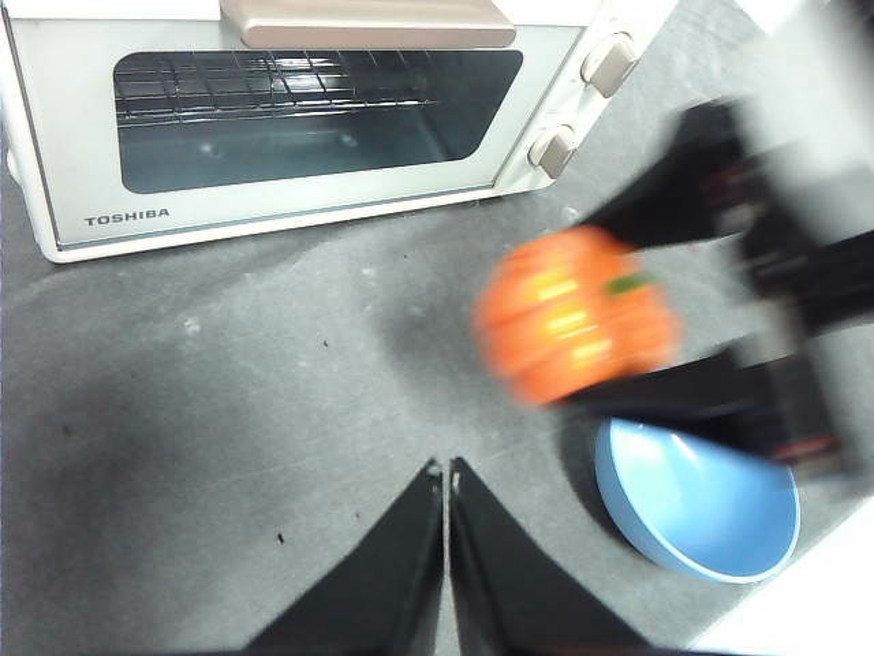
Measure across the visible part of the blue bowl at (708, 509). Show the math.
Physical size ≈ 12.2 cm
Opposite edges: (598, 477), (796, 537)
Size in the image = √((796 − 598)² + (537 − 477)²) = 207 px
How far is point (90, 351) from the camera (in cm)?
34.0
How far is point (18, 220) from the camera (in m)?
0.363
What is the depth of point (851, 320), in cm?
20.2
